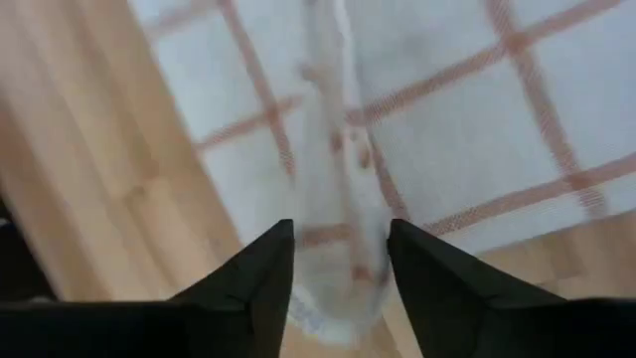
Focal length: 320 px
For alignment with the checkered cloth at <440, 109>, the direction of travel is right.
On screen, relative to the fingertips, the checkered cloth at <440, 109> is higher.
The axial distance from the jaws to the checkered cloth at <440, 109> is 4 centimetres.
